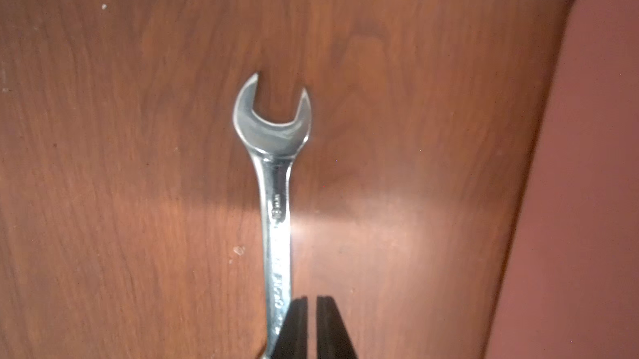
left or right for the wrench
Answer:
Left
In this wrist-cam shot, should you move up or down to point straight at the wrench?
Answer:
Up
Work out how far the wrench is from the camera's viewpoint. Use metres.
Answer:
0.125 m
